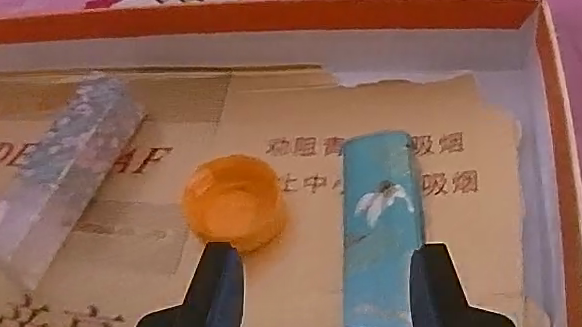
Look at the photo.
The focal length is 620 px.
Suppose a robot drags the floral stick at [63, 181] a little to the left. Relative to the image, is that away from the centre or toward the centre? away from the centre
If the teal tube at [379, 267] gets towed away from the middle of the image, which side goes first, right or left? right
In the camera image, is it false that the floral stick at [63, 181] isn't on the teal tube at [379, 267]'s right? no
